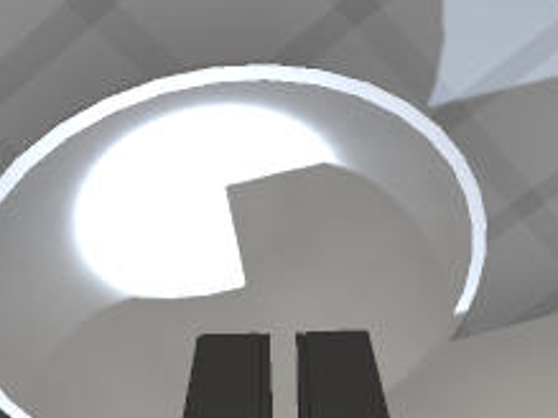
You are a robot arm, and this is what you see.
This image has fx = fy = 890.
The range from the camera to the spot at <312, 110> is 19.0cm.
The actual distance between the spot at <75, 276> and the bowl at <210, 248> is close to 3.2cm.
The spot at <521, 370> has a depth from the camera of 24.9cm.
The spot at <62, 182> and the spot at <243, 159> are 4.0cm apart.
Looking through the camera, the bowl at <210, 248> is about 21.4cm away.
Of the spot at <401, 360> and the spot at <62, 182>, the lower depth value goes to the spot at <62, 182>.
